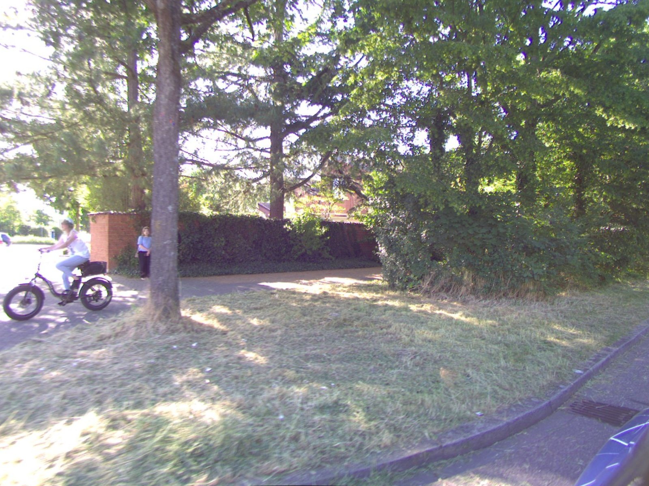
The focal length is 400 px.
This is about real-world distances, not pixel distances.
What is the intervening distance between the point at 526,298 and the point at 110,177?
11151 millimetres

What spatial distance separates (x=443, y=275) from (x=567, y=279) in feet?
14.6

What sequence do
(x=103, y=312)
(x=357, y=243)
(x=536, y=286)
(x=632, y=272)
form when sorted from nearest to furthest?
(x=103, y=312), (x=536, y=286), (x=632, y=272), (x=357, y=243)

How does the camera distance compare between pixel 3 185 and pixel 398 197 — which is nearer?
pixel 398 197

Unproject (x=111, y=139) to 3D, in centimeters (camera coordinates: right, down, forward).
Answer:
(-566, -265, 1034)

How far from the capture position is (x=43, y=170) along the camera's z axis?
9.55 metres

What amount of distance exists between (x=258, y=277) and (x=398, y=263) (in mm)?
4740

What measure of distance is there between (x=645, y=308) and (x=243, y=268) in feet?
36.0

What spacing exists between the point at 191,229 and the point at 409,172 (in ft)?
31.2

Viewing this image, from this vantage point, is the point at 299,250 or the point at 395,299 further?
the point at 299,250

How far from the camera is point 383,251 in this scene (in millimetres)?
10660

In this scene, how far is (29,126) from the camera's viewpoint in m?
9.22

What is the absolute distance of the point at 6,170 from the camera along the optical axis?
846cm

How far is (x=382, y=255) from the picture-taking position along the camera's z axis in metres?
10.7

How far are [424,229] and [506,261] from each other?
1795mm

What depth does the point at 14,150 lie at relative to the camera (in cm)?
1090

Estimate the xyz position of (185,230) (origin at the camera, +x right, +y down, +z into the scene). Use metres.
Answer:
(-5.14, -0.45, 14.62)

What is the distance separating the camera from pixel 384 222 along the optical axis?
1127 cm

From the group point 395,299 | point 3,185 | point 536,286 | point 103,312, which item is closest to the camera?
point 103,312

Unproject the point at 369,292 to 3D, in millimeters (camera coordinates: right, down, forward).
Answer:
(1033, 1098, 9361)

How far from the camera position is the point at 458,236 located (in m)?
8.86

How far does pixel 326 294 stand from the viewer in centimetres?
898

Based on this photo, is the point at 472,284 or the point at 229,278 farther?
the point at 229,278
